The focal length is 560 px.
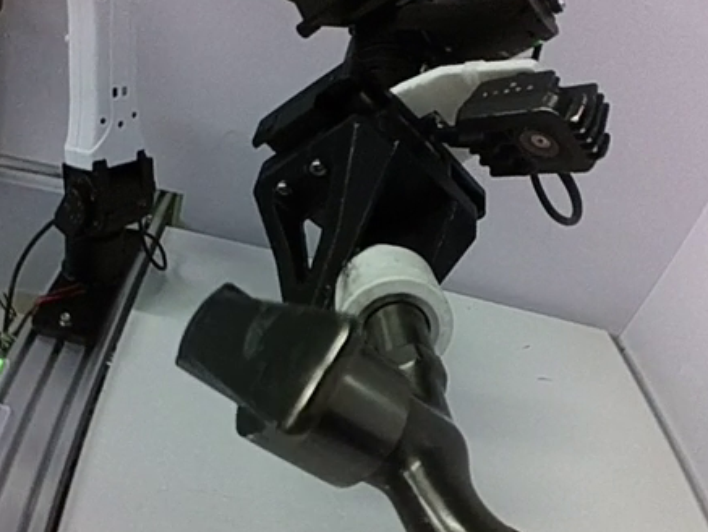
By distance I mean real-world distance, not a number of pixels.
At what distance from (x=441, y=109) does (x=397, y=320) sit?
104 mm

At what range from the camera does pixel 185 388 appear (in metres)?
0.503

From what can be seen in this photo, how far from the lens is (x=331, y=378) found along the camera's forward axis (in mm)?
99

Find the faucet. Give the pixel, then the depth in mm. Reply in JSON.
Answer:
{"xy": [347, 407], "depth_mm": 101}

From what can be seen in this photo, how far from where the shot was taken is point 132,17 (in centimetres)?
43.2

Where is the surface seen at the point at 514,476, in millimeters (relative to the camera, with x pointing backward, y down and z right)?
(-537, 217, 168)

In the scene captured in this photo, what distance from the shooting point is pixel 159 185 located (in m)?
0.711

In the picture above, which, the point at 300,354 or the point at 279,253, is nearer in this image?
the point at 300,354

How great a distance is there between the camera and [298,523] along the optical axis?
421 mm

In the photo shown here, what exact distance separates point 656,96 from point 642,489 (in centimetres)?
51.9

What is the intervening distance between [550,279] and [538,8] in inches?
24.66

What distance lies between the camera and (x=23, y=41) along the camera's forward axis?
0.595 metres

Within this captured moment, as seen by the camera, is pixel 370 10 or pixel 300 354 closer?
pixel 300 354

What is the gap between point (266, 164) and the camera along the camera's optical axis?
0.823ft

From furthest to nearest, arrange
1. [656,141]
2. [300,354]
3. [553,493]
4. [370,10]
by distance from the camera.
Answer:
1. [656,141]
2. [553,493]
3. [370,10]
4. [300,354]

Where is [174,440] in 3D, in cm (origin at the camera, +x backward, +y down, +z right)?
(-45.1, 14.9, -15.7)

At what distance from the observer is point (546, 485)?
0.539m

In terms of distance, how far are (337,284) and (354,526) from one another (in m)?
0.319
